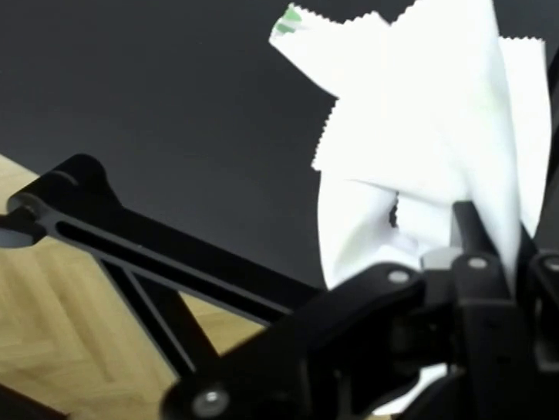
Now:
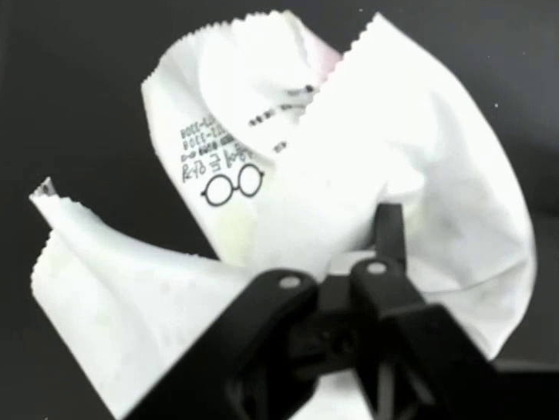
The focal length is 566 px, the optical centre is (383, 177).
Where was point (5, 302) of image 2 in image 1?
[303, 105]
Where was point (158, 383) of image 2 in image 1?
on the gripper
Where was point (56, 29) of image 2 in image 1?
out of view
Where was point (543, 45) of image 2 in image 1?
out of view
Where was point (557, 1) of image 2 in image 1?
out of view
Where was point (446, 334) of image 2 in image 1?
on the gripper
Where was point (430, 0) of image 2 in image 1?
out of view
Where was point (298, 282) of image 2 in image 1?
on the gripper
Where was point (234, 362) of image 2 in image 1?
on the gripper
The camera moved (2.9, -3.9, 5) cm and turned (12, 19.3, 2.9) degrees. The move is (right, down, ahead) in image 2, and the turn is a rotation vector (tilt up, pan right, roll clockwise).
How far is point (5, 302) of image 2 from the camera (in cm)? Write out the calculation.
In image 1: (303, 105)
Lens distortion: small
With the camera's turn undone = (303, 105) rotated by (-12, -19.3, -2.9) degrees = (90, 234)
Shift in x = 90 - 5 = 85 px
Pixels from centre = 90 - 383 = -293 px
Depth = (focal length * move right - pixels from centre * move ahead) / shift = (566 * 2.9 - (-293) * 5) / 85 = (1641.4 - (-1465)) / 85 = 3106.4 / 85 = 36.5 cm
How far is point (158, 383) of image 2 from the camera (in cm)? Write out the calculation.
In image 1: it moves with the camera, so can't triangulate
Depth: about 8.9 cm
